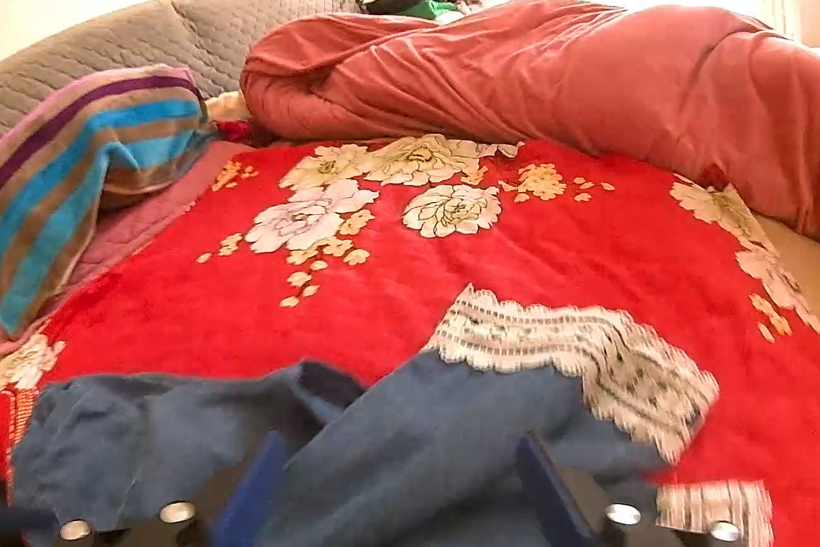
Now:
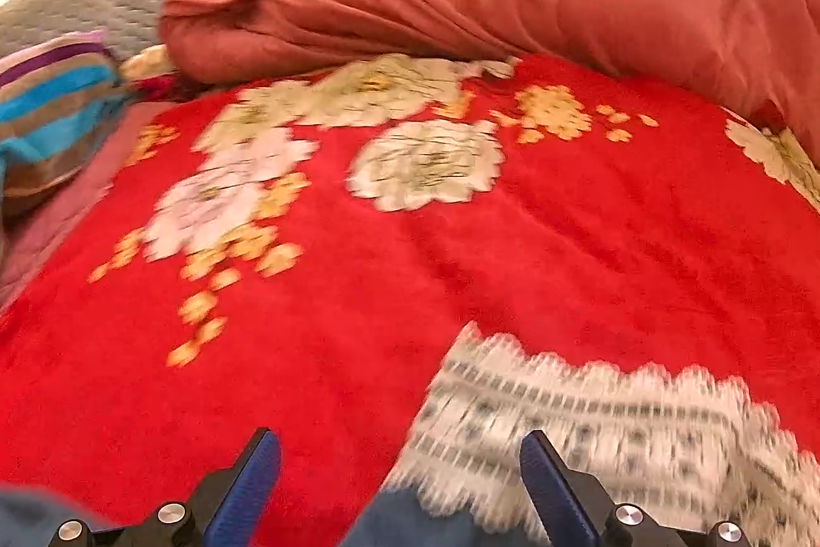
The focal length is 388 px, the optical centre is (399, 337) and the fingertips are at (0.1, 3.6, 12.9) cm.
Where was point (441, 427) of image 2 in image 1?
[451, 328]
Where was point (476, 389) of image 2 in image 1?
[471, 312]
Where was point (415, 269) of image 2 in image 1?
[442, 267]
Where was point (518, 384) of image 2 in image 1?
[494, 311]
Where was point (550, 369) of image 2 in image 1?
[512, 306]
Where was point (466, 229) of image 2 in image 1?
[473, 248]
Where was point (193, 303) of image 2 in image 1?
[296, 276]
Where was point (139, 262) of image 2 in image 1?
[244, 253]
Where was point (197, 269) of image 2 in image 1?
[298, 259]
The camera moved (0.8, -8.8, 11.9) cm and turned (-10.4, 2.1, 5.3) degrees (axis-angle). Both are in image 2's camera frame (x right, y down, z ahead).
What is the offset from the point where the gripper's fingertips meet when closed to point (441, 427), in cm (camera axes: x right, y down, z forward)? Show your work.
Same point in image 1: (451, 328)
Lens distortion: small
Without the rotation = (451, 328) rotated by (10.4, -2.1, -5.3) degrees = (433, 252)
Disparity in y = 252 − 427 = -175 px
Pixels from centre = 252 − 337 = -85 px
Depth = (focal length × move down − pixels from centre × move ahead) / disparity = (388 × (-8.8) − (-85) × 11.9) / (-175) = (-3414.4 − (-1011.5)) / (-175) = -2402.9 / (-175) = 13.7 cm
Right of the camera = (x − centre x) × depth / focal length = (441 − 399) × 13.7 / 388 = 1.5 cm
Down from the camera = (y − centre y) × depth / focal length = (427 − 337) × 13.7 / 388 = 3.2 cm
Offset = (right, down, depth) − fingertips = (1.5, 3.2, 13.7) − (0.1, 3.6, 12.9) = (1.4, -0.4, 0.8) cm
Between the fingers? maybe
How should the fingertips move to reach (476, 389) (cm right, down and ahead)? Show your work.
Same point in image 1: (471, 312)
Lens distortion: small
Without the rotation = (471, 312) rotated by (10.4, -2.1, -5.3) degrees = (452, 234)
Disparity in y = 234 − 389 = -155 px
Pixels from centre = 234 − 337 = -103 px
Depth = (focal length × move down − pixels from centre × move ahead) / disparity = (388 × (-8.8) − (-103) × 11.9) / (-155) = (-3414.4 − (-1225.7)) / (-155) = -2188.7 / (-155) = 14.1 cm
Right of the camera = (x − centre x) × depth / focal length = (476 − 399) × 14.1 / 388 = 2.8 cm
Down from the camera = (y − centre y) × depth / focal length = (389 − 337) × 14.1 / 388 = 1.9 cm
Offset = (right, down, depth) − fingertips = (2.8, 1.9, 14.1) − (0.1, 3.6, 12.9) = (2.7, -1.7, 1.2) cm
Between the fingers? no
